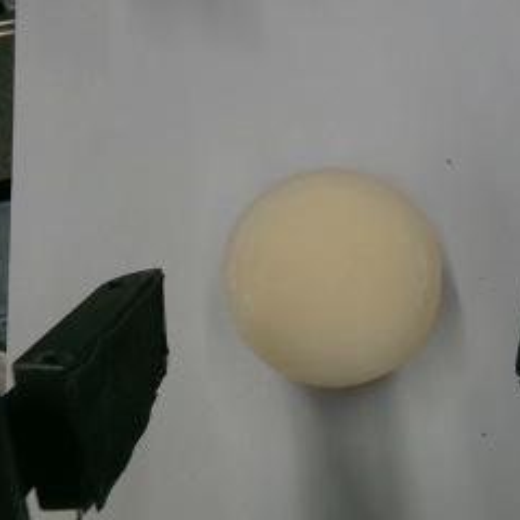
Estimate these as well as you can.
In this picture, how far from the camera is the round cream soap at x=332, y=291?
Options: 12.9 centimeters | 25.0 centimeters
12.9 centimeters
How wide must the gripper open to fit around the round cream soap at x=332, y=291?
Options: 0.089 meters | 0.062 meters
0.062 meters
